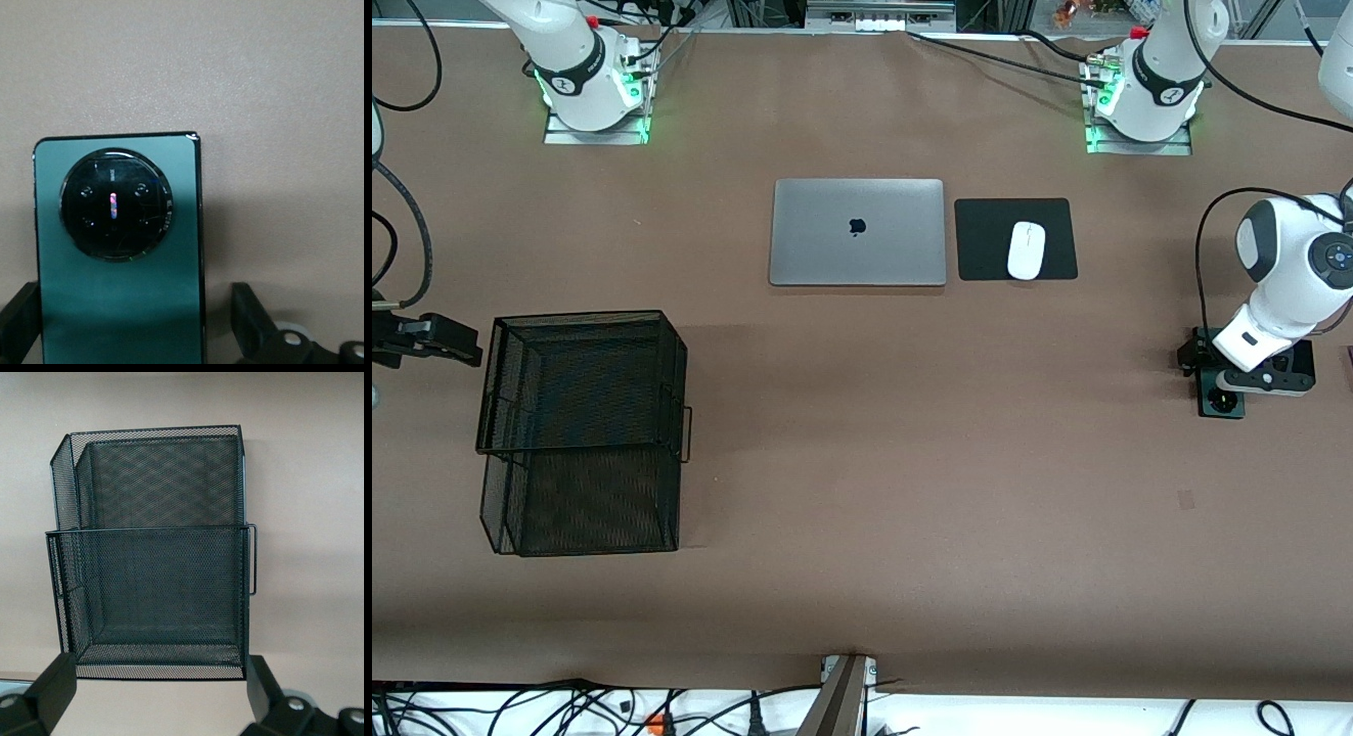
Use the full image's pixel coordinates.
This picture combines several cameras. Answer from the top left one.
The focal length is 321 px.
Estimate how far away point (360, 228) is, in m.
0.14
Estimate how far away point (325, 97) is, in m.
0.14
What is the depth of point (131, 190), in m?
0.13
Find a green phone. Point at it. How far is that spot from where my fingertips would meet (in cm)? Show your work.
Where the fingertips would meet: at (137, 290), depth ~ 16.4 cm
Green phone: at (119, 249), depth ~ 12.9 cm
Forward = object depth - fingertip depth = 12.9 - 16.4 = -3.5 cm
Right of the fingertips ~ -0.5 cm
Down from the fingertips ~ -3.0 cm
Total distance = sqrt(forward**2 + right**2 + down**2) = sqrt((-3.5)**2 + (-0.5)**2 + (-3.0)**2) = 4.6 cm
